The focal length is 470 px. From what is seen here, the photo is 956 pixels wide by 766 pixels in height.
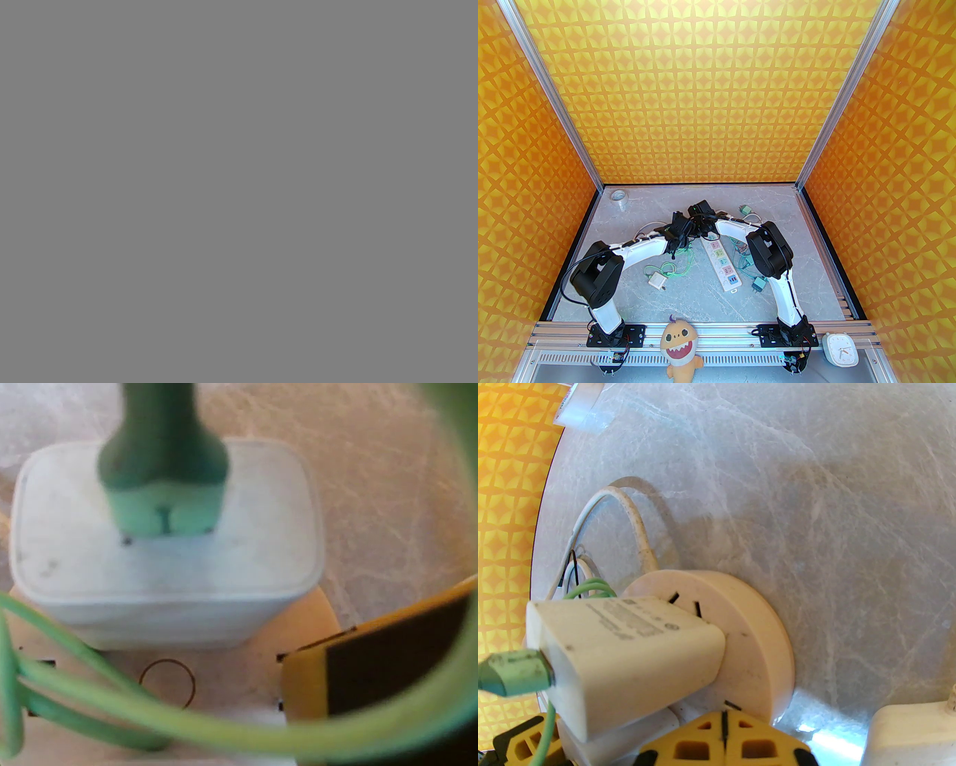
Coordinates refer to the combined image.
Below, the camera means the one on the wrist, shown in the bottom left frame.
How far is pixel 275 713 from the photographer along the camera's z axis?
0.126m

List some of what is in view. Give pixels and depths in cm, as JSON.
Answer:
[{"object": "white charger plug", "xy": [165, 581], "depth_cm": 6.4}, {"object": "round white socket", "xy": [228, 678], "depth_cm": 12.4}]

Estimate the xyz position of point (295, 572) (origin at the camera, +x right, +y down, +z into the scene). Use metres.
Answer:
(0.008, 0.000, 0.066)

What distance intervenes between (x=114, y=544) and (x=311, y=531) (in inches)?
1.14

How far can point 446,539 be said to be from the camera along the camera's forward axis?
0.554 feet

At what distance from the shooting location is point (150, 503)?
6.1 centimetres

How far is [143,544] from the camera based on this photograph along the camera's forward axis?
0.214 ft

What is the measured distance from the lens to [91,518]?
0.066m

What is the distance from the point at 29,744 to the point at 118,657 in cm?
3.8

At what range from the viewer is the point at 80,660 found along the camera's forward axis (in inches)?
4.74

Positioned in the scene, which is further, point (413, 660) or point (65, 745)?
point (65, 745)

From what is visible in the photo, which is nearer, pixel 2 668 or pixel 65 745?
pixel 2 668

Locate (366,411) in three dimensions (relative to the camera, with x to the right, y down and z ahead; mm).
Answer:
(55, -67, 178)

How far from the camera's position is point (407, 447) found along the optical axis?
0.176 metres

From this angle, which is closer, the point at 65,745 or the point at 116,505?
the point at 116,505

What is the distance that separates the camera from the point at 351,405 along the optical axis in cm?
17.8

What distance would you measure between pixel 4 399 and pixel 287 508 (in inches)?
6.07
